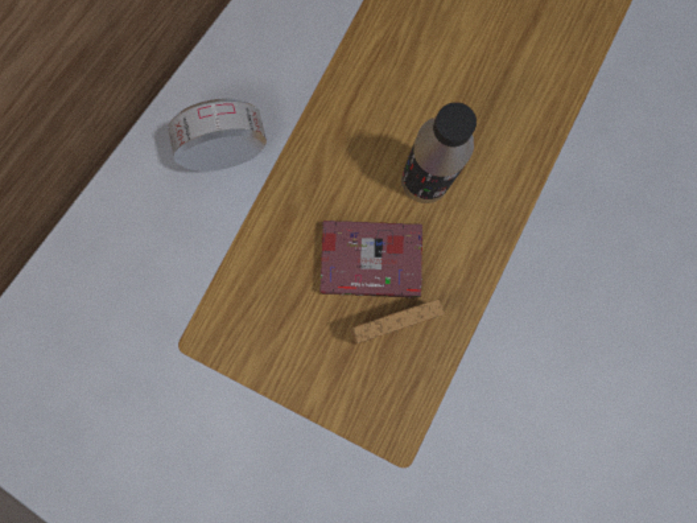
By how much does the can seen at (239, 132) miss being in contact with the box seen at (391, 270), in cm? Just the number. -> 8.6
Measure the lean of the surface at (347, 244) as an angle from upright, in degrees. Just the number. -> 90
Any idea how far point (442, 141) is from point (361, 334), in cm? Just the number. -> 17.5
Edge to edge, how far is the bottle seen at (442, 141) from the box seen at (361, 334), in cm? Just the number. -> 9.7
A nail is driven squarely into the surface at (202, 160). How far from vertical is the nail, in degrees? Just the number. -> 90
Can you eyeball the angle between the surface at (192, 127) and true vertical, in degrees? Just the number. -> 68
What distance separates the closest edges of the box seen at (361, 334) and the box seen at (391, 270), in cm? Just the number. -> 0.8
